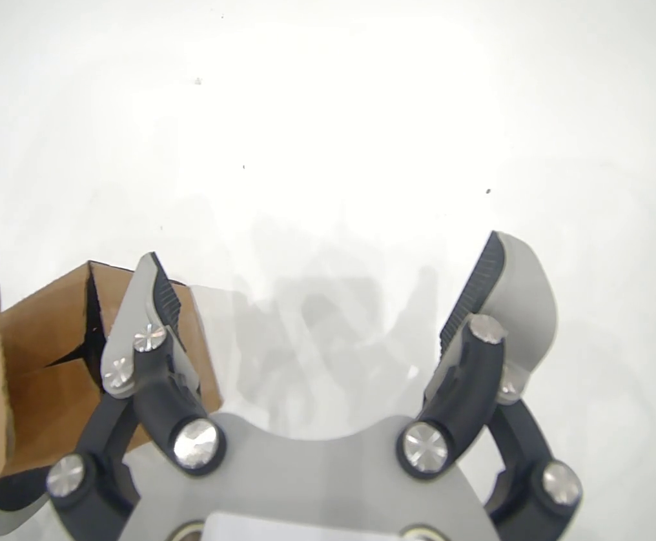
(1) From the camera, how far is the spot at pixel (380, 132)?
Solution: approximately 21.8 centimetres
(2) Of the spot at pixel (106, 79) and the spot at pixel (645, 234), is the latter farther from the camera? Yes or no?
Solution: no
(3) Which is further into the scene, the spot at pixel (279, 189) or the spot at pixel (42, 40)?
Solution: the spot at pixel (42, 40)
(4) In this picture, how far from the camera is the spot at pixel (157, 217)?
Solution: approximately 22.5 centimetres
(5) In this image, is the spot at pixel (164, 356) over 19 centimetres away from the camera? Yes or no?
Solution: no
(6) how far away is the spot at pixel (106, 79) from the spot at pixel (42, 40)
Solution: approximately 15.2 centimetres
